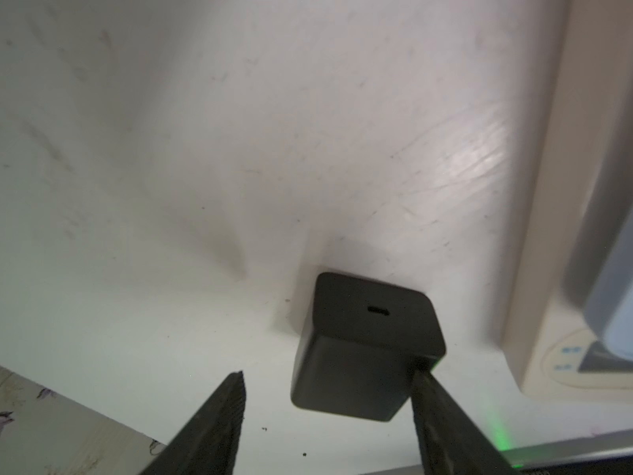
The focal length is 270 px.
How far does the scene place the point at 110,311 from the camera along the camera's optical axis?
0.137 m

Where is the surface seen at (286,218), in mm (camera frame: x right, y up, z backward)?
(-10, 6, -90)

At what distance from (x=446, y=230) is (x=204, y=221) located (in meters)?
0.081

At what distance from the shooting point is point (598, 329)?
58 mm

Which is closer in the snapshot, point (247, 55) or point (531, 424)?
point (247, 55)

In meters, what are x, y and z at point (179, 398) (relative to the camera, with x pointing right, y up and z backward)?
(-0.092, -0.101, -0.186)

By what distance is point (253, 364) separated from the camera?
0.483ft

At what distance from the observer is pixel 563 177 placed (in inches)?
2.31

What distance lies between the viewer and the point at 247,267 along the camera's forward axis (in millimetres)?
106

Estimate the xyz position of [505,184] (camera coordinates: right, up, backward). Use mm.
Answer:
(51, 14, -69)

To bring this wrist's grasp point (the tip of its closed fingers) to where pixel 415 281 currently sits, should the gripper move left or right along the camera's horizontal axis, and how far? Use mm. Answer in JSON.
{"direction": "right", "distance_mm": 31}

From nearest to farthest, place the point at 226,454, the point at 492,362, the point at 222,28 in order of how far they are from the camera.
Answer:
the point at 222,28 < the point at 226,454 < the point at 492,362

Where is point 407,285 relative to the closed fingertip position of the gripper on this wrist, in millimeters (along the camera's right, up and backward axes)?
(29, 33, -2)

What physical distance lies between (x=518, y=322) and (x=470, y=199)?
0.050 metres

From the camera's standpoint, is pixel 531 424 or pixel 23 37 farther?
pixel 531 424

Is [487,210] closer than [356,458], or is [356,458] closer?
[487,210]

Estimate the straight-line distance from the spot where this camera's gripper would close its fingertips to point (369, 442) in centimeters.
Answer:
12.8

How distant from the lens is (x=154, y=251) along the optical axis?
0.356 ft

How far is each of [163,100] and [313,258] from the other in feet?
0.206

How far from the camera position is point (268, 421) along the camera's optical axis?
0.188m

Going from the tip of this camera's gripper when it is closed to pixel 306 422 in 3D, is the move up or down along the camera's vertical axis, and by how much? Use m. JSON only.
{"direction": "down", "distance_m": 0.066}

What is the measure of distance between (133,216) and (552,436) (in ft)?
0.778

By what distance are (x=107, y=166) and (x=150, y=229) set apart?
0.023 metres

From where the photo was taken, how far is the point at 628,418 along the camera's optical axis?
4.99 inches

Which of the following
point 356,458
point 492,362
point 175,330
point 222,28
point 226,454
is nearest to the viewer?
point 222,28

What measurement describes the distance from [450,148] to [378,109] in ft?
0.069

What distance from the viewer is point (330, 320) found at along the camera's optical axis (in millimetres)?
84
